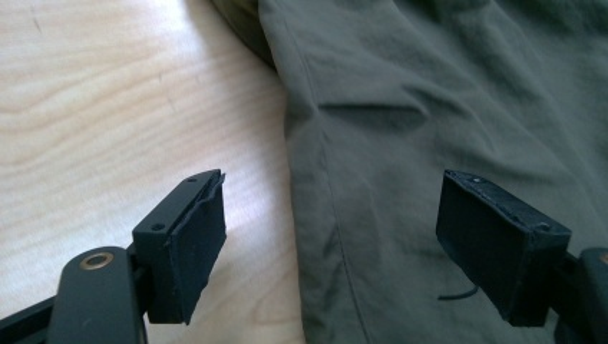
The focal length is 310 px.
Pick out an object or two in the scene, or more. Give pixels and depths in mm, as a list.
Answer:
- shorts (430, 129): 167 mm

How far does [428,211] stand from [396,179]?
0.02 metres

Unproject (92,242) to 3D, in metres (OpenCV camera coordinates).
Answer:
(-0.079, 0.027, 0.116)

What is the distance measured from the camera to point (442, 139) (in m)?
0.17

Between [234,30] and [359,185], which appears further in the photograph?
[234,30]

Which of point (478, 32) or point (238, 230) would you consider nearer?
point (238, 230)

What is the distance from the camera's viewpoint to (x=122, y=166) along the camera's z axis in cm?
13.0

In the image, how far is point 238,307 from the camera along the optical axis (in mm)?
117

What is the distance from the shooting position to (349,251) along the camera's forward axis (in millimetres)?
116

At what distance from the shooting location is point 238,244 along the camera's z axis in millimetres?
128

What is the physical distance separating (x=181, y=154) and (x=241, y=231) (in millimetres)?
44

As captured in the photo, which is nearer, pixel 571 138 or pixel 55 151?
pixel 55 151

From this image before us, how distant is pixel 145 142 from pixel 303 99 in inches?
2.87

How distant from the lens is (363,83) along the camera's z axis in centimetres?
16.3

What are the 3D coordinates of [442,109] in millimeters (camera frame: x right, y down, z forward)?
(77, -34, 171)

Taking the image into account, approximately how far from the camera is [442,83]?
0.596 ft

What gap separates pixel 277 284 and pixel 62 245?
0.266 feet

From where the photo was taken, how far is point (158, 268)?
0.07m
